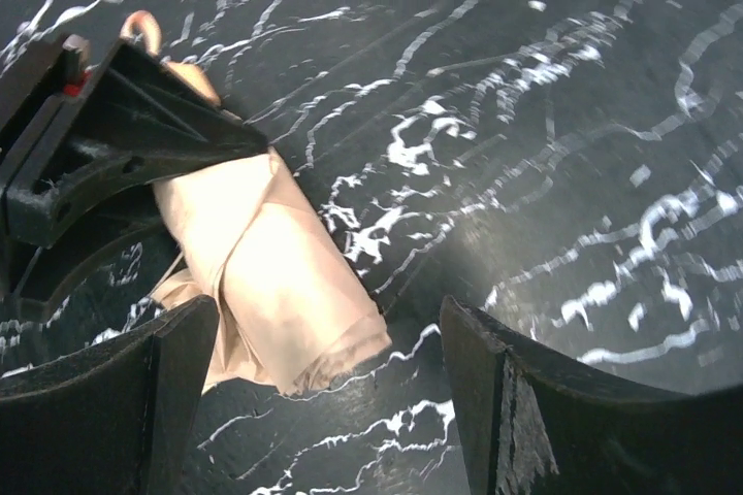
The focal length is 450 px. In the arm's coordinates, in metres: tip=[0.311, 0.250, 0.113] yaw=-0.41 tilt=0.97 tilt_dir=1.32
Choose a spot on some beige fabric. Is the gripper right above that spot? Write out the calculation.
Beige fabric: at (301, 329)
Where the gripper would land: (353, 300)
Offset right in the image ≈ -0.020 m
Offset up in the image ≈ -0.012 m
Image right, in the arm's axes = (cos(yaw), sin(yaw)) = (cos(-0.41), sin(-0.41)) = (0.917, -0.399)
Image up, in the arm's axes = (-sin(yaw), cos(yaw)) = (0.399, 0.917)
Move = offset right * image right + offset up * image up = -0.020 * (0.917, -0.399) + (-0.012) * (0.399, 0.917) = (-0.023, -0.003) m
Target = tip + move = (0.311, 0.250) + (-0.023, -0.003) = (0.288, 0.247) m
Length of the move = sqrt((-0.023)^2 + (-0.003)^2) = 0.023 m
Lined up (within 0.02 m)? 0.023 >= 0.02, so no
